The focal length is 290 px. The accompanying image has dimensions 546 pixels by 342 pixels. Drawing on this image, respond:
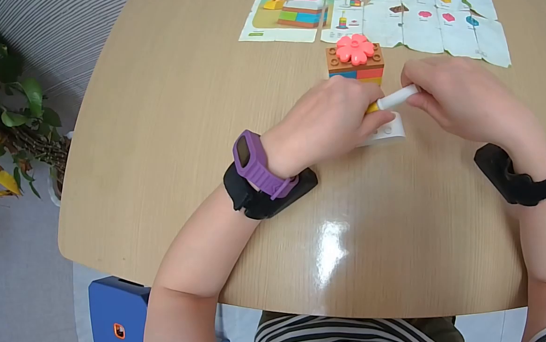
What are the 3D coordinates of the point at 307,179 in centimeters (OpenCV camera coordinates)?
(3.4, 0.9, 28.8)

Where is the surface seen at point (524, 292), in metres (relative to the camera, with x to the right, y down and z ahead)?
(0.304, 0.152, 0.230)

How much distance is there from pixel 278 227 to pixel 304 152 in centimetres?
13.1

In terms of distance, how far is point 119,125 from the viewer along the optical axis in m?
0.430

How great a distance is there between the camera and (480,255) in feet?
0.861

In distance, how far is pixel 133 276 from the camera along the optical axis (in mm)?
375

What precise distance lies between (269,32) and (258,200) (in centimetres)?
28.0

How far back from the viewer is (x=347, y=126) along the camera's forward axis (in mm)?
232

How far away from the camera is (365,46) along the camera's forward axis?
10.95 inches

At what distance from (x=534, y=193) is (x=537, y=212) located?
0.90 inches

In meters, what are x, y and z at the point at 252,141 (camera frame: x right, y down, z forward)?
(-0.017, -0.024, 0.238)

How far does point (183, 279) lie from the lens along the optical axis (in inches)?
10.47

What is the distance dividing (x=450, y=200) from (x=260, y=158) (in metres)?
0.226

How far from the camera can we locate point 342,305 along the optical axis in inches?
11.53

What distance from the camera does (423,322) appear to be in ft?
1.107

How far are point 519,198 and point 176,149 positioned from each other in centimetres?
41.4

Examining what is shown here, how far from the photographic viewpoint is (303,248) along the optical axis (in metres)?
0.319

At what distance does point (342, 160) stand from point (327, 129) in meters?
0.111
